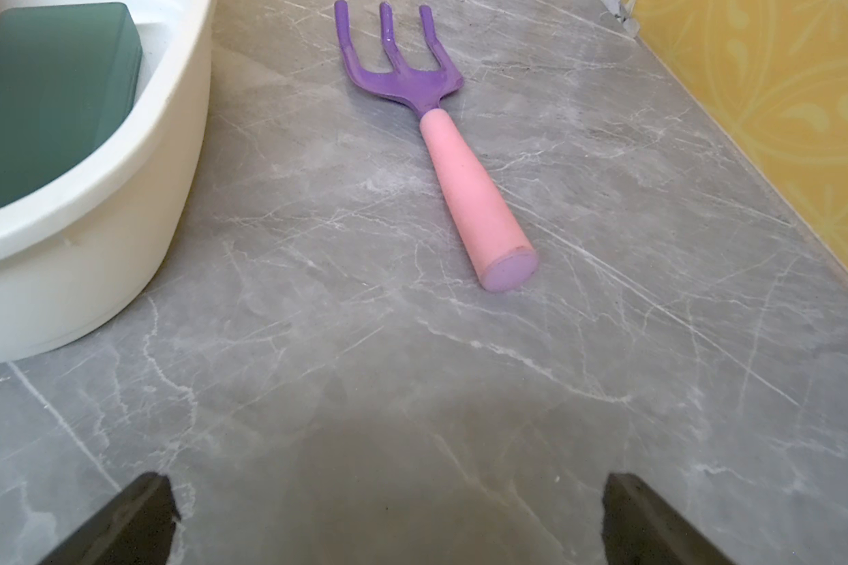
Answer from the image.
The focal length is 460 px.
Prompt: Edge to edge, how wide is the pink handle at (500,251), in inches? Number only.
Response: 0.9

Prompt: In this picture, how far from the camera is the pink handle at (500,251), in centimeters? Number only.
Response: 19.1

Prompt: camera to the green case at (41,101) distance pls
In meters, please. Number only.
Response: 0.217

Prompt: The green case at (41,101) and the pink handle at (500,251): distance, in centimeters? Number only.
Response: 22.1

